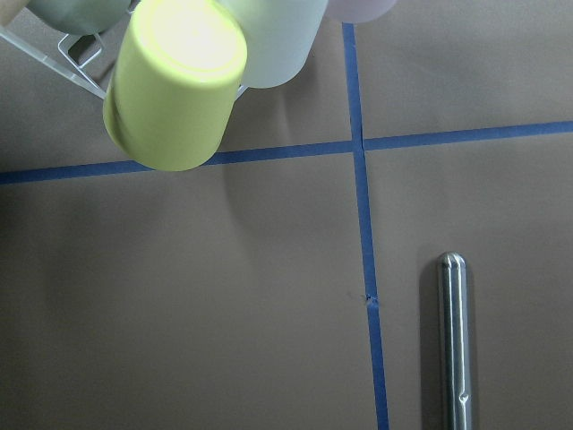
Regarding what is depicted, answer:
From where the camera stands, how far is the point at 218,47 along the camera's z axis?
0.20m

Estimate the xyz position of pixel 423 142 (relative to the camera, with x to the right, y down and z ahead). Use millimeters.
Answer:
(117, -64, 355)

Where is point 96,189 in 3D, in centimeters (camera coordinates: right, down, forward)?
(-15.9, -2.3, 34.7)

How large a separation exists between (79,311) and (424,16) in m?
0.38

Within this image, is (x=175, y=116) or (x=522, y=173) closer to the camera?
(x=175, y=116)

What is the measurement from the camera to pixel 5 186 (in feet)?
1.13

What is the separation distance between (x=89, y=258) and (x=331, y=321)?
21.1 centimetres

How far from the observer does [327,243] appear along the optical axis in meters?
0.35

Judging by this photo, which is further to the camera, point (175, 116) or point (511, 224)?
point (511, 224)

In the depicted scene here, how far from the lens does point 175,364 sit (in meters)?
0.35

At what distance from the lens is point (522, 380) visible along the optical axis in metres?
0.36

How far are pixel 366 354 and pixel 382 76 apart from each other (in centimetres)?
23.7

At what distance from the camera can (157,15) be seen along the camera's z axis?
0.636 feet

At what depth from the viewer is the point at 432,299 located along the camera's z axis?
36.0 cm

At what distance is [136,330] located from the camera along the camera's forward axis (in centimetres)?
35.2

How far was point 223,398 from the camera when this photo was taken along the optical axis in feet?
1.17

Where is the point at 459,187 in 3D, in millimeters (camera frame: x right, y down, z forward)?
(148, -26, 357)

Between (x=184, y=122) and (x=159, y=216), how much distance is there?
15.1 cm

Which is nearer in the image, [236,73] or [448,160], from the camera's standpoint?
[236,73]

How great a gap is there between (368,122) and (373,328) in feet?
0.58

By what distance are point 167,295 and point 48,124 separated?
17.2cm
